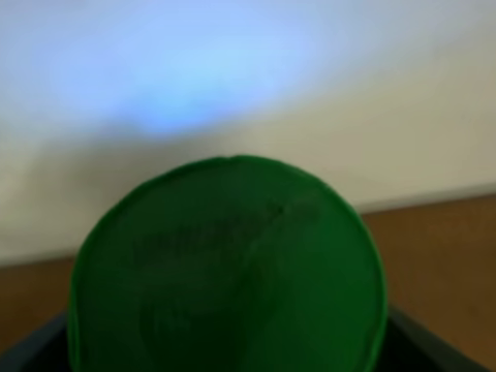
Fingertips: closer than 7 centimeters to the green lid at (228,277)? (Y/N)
Y.

